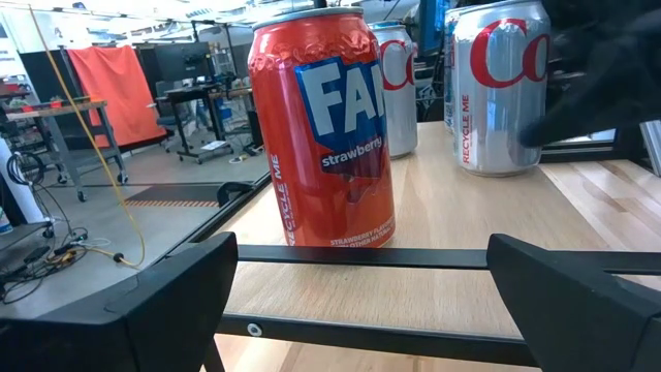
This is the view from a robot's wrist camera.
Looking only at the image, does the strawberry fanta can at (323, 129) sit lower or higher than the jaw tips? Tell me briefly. The strawberry fanta can at (323, 129) is higher in the image.
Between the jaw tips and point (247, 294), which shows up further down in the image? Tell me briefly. Point (247, 294) is further down in the image.
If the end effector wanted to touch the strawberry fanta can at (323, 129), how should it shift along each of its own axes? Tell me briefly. About 15 mm left, 25 mm up and 79 mm forward.
